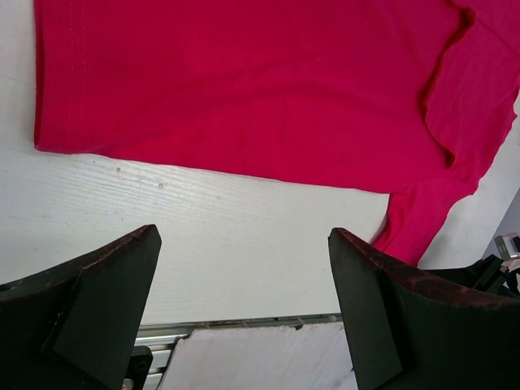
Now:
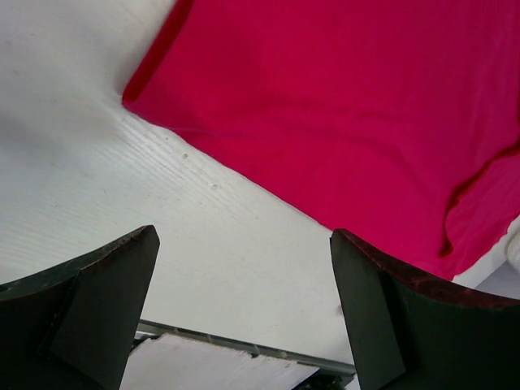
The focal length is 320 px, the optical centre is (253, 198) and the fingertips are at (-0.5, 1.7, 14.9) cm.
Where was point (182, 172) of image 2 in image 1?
[124, 184]
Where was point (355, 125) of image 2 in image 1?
[263, 80]
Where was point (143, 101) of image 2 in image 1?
[47, 138]
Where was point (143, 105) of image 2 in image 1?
[49, 141]
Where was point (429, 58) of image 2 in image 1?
out of view
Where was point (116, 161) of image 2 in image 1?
[62, 195]
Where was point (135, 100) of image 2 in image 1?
[39, 140]
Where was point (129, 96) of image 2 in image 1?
[36, 139]
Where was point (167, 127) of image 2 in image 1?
[84, 151]
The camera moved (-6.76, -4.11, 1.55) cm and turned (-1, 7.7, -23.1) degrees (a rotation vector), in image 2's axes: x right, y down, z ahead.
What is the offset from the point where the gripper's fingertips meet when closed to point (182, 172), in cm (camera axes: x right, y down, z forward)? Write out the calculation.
Same point in image 1: (124, 184)
Lens distortion: small
Without the rotation = (124, 184) rotated by (1, -7.7, 23.1) degrees = (90, 116)
Shift in x = 90 - 182 = -92 px
Pixels from centre = 90 - 253 = -163 px
Depth = (focal length * move right - pixels from centre * move ahead) / shift = (320 * (-6.76) - (-163) * 1.55) / (-92) = (-2163.2 - (-252.65)) / (-92) = -1910.55 / (-92) = 20.8 cm
Right of the camera = (x - centre x) * depth / focal length = (182 - 253) * 20.8 / 320 = -4.6 cm
Down from the camera = (y - centre y) * depth / focal length = (172 - 198) * 20.8 / 320 = -1.7 cm
From the fingertips = (right, down, depth) - fingertips = (-4.6, -1.7, 20.8) - (-0.5, 1.7, 14.9) = (-4.1, -3.4, 5.9) cm
Between the fingers? no
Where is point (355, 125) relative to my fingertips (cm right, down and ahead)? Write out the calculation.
Same point in image 1: (263, 80)
Lens distortion: small
Without the rotation = (263, 80) rotated by (1, -7.7, 23.1) degrees = (268, 79)
Shift in x = 268 - 355 = -87 px
Pixels from centre = 268 - 253 = 15 px
Depth = (focal length * move right - pixels from centre * move ahead) / shift = (320 * (-6.76) - 15 * 1.55) / (-87) = (-2163.2 - 23.25) / (-87) = -2186.45 / (-87) = 25.1 cm
Right of the camera = (x - centre x) * depth / focal length = (355 - 253) * 25.1 / 320 = 8.0 cm
Down from the camera = (y - centre y) * depth / focal length = (125 - 198) * 25.1 / 320 = -5.7 cm
From the fingertips = (right, down, depth) - fingertips = (8.0, -5.7, 25.1) - (-0.5, 1.7, 14.9) = (8.5, -7.4, 10.2) cm
Between the fingers? no
